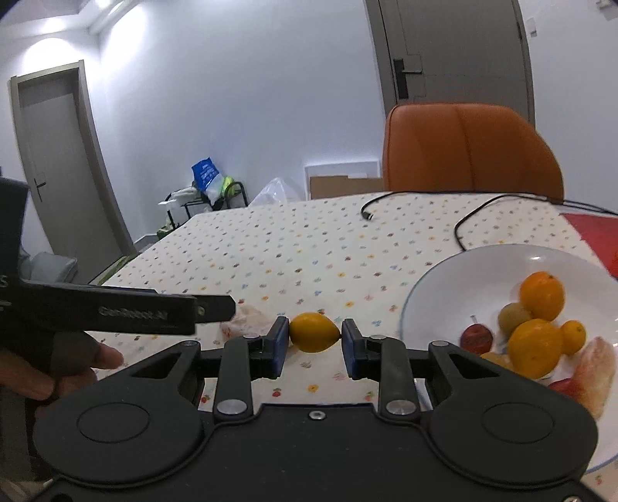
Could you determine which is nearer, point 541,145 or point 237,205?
point 541,145

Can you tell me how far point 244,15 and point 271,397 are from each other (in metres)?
2.002

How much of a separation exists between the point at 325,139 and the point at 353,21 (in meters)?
0.754

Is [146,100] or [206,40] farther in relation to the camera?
[146,100]

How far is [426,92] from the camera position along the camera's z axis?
4.257 ft

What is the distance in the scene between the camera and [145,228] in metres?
2.490

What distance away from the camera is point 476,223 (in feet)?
1.131

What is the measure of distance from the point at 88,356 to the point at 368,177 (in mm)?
1659

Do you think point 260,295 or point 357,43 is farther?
point 357,43

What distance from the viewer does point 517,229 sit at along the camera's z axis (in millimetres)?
317

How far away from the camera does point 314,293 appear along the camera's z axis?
28.3 centimetres

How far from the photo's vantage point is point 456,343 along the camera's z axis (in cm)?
18.5

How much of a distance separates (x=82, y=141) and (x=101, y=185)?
19.06 inches

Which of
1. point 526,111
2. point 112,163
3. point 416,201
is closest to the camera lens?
point 416,201

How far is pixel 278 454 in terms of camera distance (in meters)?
0.044

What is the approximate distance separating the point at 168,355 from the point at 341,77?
1691 millimetres

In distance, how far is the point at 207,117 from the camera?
5.700 ft

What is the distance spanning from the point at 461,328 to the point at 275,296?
0.179 meters

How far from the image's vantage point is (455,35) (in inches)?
42.02

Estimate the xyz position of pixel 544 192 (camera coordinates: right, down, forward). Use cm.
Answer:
(53.1, -14.9, 51.0)

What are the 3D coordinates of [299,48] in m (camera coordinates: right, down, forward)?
(-0.105, -1.211, 1.358)

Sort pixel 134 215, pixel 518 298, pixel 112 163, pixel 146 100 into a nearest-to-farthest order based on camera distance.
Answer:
1. pixel 518 298
2. pixel 146 100
3. pixel 112 163
4. pixel 134 215

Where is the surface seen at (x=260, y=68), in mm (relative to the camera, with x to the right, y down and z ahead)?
(-348, -1156, 1477)
